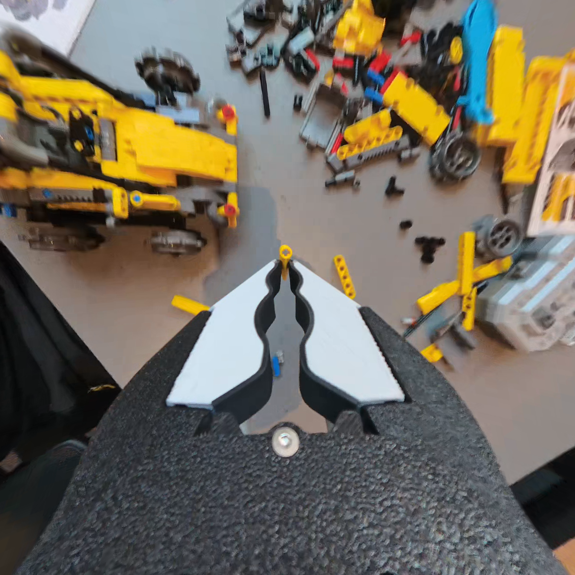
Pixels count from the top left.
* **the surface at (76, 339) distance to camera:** 0.295 m
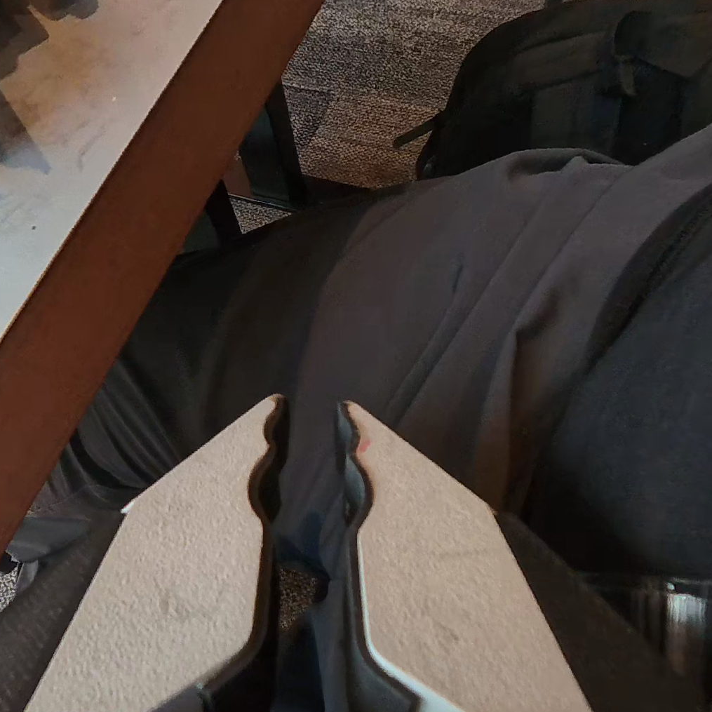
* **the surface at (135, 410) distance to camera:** 0.290 m
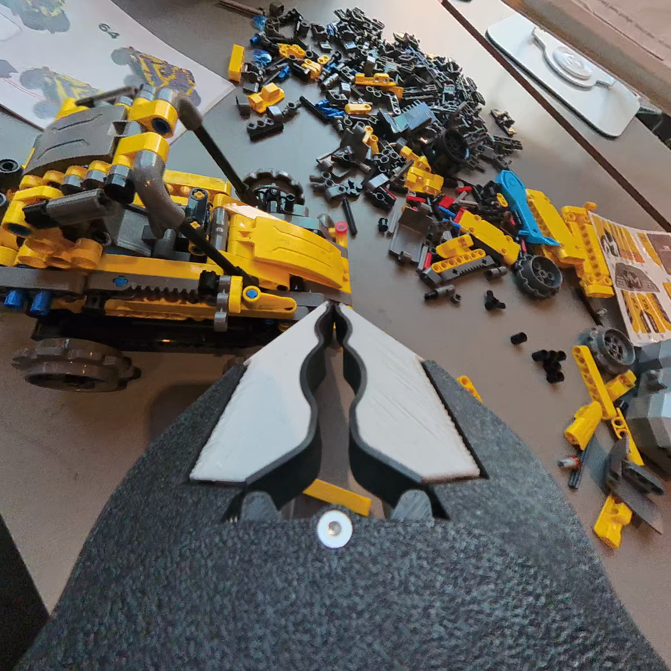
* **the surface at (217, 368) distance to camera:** 0.168 m
